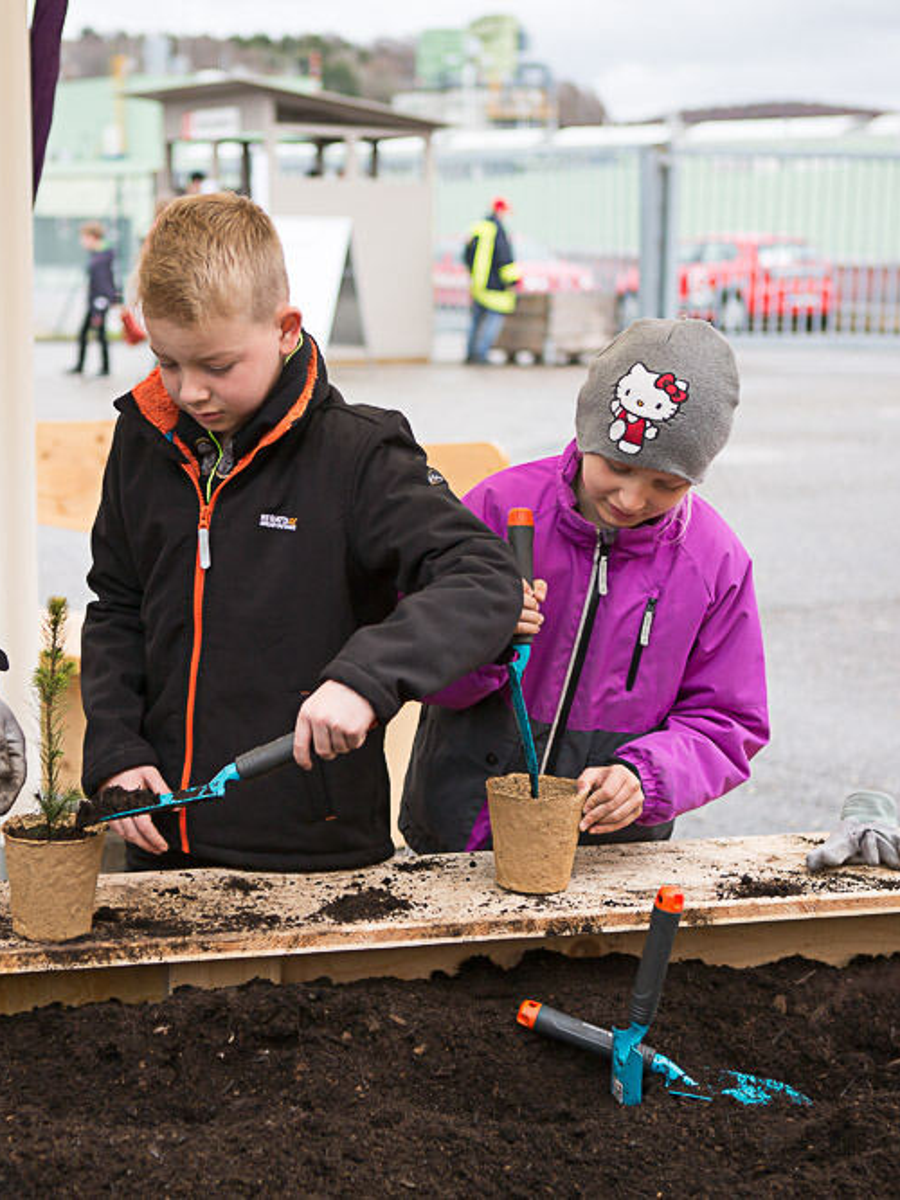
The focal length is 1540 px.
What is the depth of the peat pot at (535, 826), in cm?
186.6
